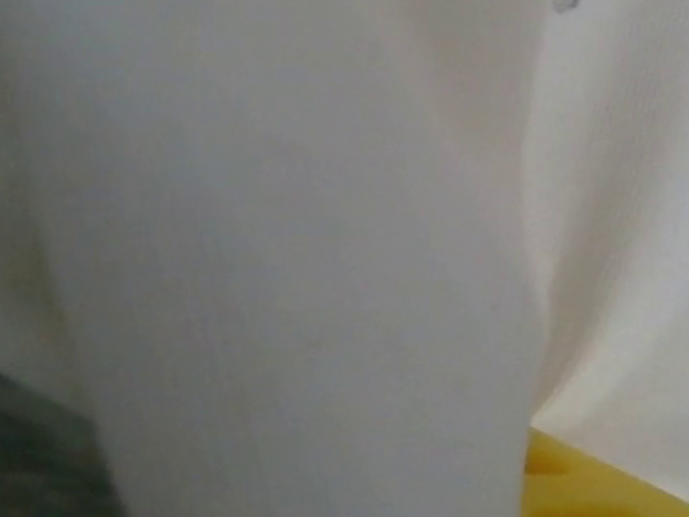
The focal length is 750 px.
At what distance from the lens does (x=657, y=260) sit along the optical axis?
0.419ft

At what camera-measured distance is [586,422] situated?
12.2cm

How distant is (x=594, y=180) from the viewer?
0.401ft

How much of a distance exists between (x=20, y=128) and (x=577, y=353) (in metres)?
0.09

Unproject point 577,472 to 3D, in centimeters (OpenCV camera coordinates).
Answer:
(2.4, 2.2, 7.7)

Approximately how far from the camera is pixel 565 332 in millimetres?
118

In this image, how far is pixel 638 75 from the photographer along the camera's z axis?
4.95 inches

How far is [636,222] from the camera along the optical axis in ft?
0.41

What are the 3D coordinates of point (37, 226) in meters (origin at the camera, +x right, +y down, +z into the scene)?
(-0.037, -0.004, 0.096)

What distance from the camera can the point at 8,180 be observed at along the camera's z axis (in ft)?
0.31

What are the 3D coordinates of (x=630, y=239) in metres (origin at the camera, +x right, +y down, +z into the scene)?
(0.049, -0.003, 0.125)

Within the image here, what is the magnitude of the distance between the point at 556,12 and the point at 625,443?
7.5 centimetres

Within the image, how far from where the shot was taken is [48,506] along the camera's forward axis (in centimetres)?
9.8

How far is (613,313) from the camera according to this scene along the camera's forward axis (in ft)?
0.41

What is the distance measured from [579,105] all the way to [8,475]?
9.8 centimetres

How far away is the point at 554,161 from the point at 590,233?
0.01 m
